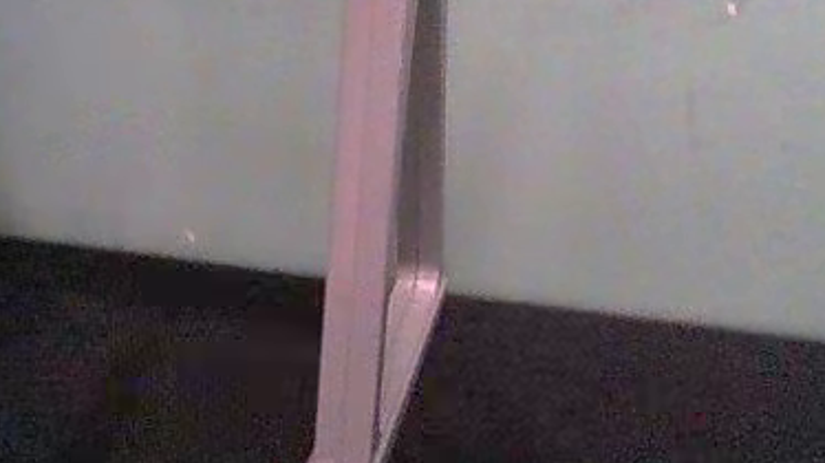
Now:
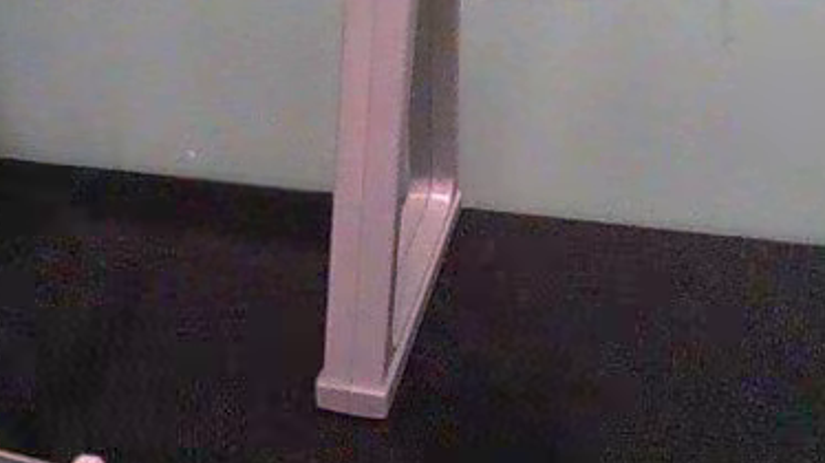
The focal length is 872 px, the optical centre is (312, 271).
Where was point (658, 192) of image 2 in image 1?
[633, 282]
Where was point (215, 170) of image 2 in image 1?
[212, 253]
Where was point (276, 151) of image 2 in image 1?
[271, 236]
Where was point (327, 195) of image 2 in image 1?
[319, 281]
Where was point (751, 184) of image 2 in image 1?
[720, 275]
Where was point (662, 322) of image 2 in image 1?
[636, 410]
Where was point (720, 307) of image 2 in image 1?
[691, 395]
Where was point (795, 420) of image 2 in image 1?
out of view
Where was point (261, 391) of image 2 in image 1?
out of view
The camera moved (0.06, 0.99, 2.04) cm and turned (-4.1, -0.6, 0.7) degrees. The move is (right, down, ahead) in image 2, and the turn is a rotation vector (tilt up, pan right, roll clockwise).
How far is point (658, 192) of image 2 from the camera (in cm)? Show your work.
Match in image 1: (633, 282)
Lens distortion: small
Without the rotation = (633, 282) rotated by (4.1, 0.6, -0.7) degrees = (644, 215)
Parallax in y = 215 − 192 = 23 px
Pixels from centre = 215 − 271 = -56 px
Depth = (focal length × move down − pixels from centre × move ahead) ÷ parallax = (872 × 0.99 − (-56) × 2.04) ÷ 23 = (863.28 − (-114.24)) ÷ 23 = 977.52 ÷ 23 = 42.5 cm
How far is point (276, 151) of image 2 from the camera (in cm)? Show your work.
Match in image 1: (271, 236)
Lens distortion: small
Without the rotation = (271, 236) rotated by (4.1, 0.6, -0.7) degrees = (279, 174)
Parallax in y = 174 − 151 = 23 px
Pixels from centre = 174 − 271 = -97 px
Depth = (focal length × move down − pixels from centre × move ahead) ÷ parallax = (872 × 0.99 − (-97) × 2.04) ÷ 23 = (863.28 − (-197.88)) ÷ 23 = 1061.16 ÷ 23 = 46.1 cm
